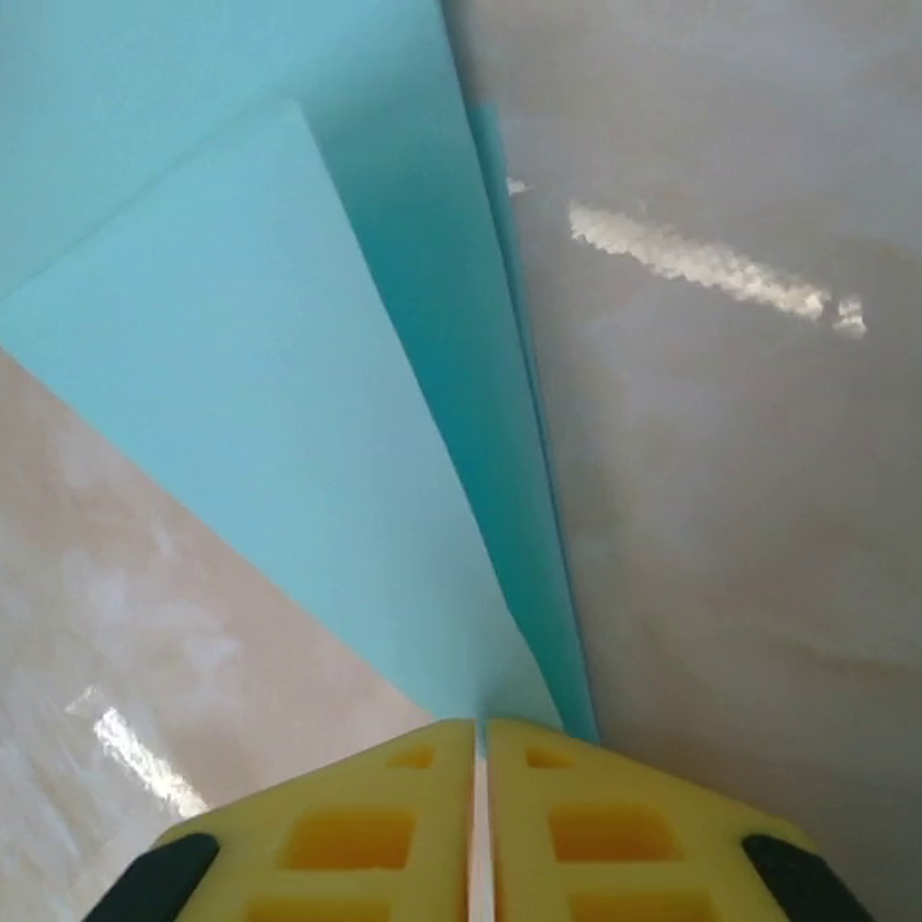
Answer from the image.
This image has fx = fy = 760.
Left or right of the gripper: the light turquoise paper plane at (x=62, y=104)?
left
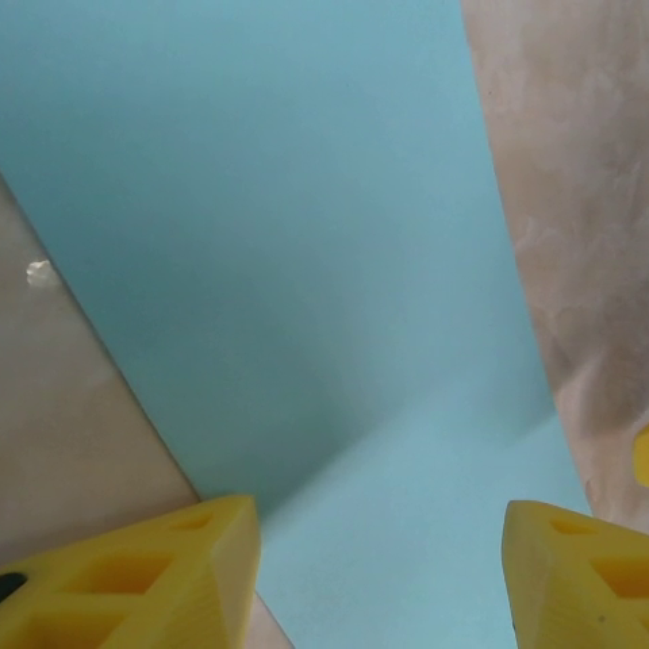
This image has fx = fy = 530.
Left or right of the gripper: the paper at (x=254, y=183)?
left
